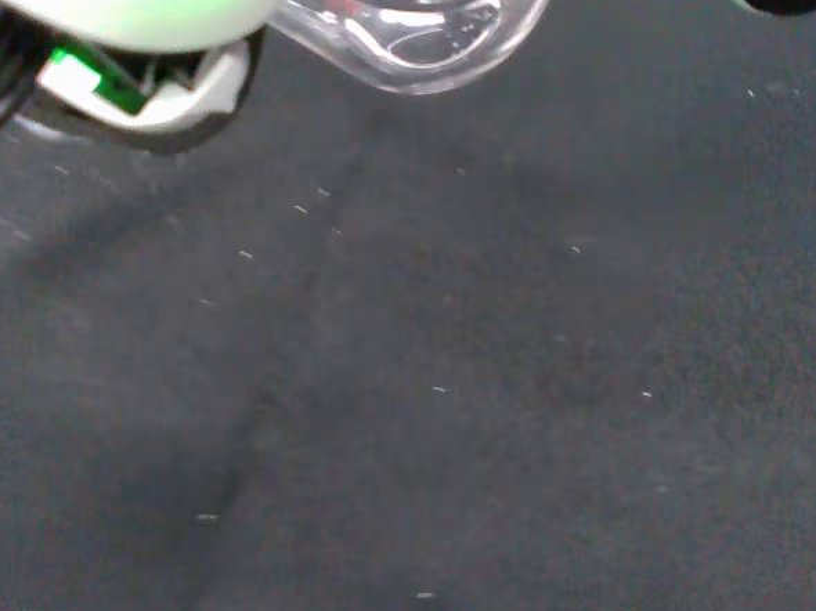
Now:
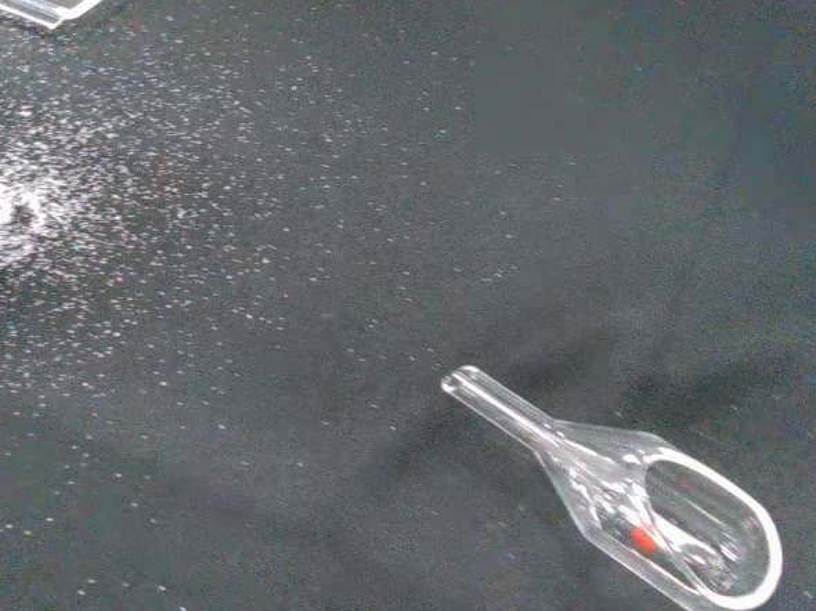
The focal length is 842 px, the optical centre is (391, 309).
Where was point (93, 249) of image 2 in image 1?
out of view
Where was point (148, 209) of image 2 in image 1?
out of view
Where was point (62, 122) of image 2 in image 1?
out of view
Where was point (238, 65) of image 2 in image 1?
out of view
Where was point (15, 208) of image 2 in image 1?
out of view
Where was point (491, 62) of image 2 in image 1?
out of view
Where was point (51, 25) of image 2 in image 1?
out of view
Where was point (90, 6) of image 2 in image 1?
out of view
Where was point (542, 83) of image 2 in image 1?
out of view
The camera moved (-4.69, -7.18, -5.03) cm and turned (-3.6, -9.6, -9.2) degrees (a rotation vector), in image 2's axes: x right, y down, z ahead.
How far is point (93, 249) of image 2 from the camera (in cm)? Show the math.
Match in image 1: out of view, so can't triangulate
Depth by eye ~ 34.2 cm
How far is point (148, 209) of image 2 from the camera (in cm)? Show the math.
Match in image 1: out of view, so can't triangulate
Depth by eye ~ 35.7 cm
